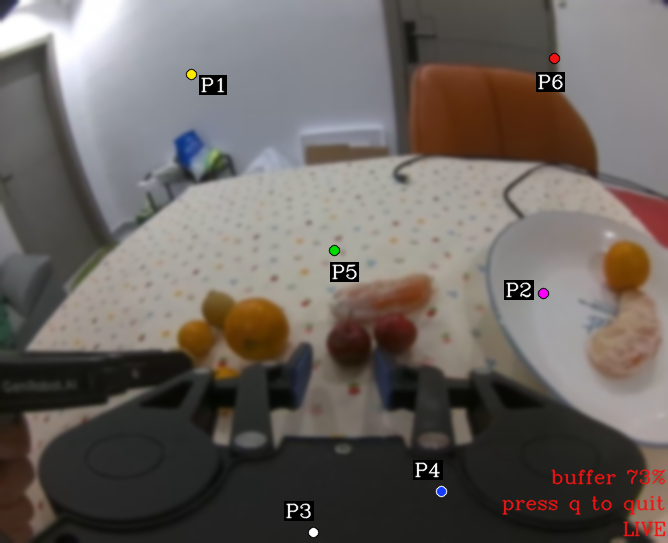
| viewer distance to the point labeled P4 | 4.2 centimetres. |
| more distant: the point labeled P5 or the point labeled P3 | The point labeled P5. |
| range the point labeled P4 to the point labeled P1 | 209.3 centimetres. |
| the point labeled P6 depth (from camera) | 101.8 centimetres. |
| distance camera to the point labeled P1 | 143.0 centimetres. |
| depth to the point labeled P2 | 19.1 centimetres. |
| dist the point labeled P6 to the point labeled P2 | 169.3 centimetres. |
